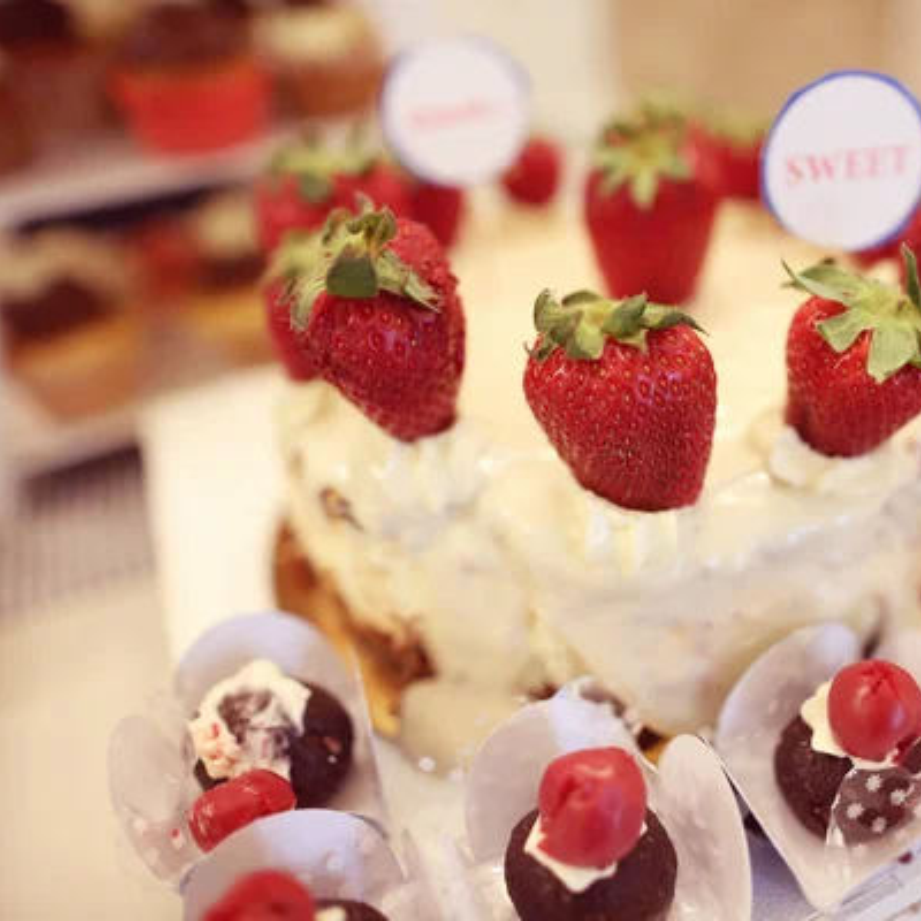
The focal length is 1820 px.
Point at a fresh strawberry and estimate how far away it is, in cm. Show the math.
Location: (383, 321)
Opposite edges: (344, 215), (424, 436)
Size in the image = √((424 − 344)² + (436 − 215)²) = 235 px
Actual size ≈ 5.0 cm
Distance from the camera = focal length × actual size ÷ size in the image = 1820 × 5.0 ÷ 235 = 38.7 cm
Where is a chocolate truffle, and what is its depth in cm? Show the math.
Location: (843, 795)
Opposite edges: (774, 774), (919, 800)
Size in the image = √((919 − 774)² + (800 − 774)²) = 147 px
Actual size ≈ 3.1 cm
Distance from the camera = focal length × actual size ÷ size in the image = 1820 × 3.1 ÷ 147 = 38.4 cm
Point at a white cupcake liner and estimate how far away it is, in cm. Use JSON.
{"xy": [784, 703], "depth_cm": 41.2}
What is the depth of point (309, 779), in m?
0.400
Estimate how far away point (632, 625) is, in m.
0.404
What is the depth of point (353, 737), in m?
0.413
